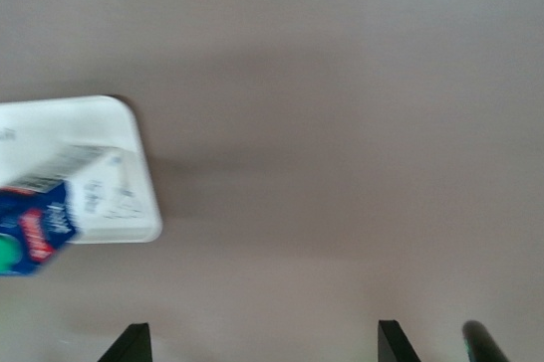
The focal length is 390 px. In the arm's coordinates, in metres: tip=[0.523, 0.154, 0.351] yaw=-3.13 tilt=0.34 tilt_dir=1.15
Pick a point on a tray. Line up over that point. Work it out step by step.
Tray: at (120, 137)
Spot straight below the gripper: (319, 120)
Gap right in the image: about -0.268 m
Gap up in the image: about -0.026 m
Image right, in the arm's axes = (cos(yaw), sin(yaw)) = (cos(-3.13), sin(-3.13)) = (-1.000, -0.012)
Image up, in the arm's axes = (-sin(yaw), cos(yaw)) = (0.012, -1.000)
Move = gap right * image right + gap up * image up = -0.268 * (-1.000, -0.012) + (-0.026) * (0.012, -1.000) = (0.268, 0.029) m
Goal = tip + move = (0.523, 0.154) + (0.268, 0.029) = (0.791, 0.183) m
Length of the move = sqrt(0.268^2 + 0.029^2) = 0.270 m
Lined up to begin with (within 0.02 m)? 0.270 >= 0.02, so no
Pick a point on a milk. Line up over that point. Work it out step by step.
Milk: at (24, 221)
Spot straight below the gripper: (319, 120)
Gap right in the image: about -0.277 m
Gap up in the image: about -0.059 m
Image right, in the arm's axes = (cos(yaw), sin(yaw)) = (cos(-3.13), sin(-3.13)) = (-1.000, -0.012)
Image up, in the arm's axes = (-sin(yaw), cos(yaw)) = (0.012, -1.000)
Move = gap right * image right + gap up * image up = -0.277 * (-1.000, -0.012) + (-0.059) * (0.012, -1.000) = (0.276, 0.062) m
Goal = tip + move = (0.523, 0.154) + (0.276, 0.062) = (0.799, 0.216) m
Length of the move = sqrt(0.276^2 + 0.062^2) = 0.283 m
Lined up to begin with (within 0.02 m)? 0.283 >= 0.02, so no
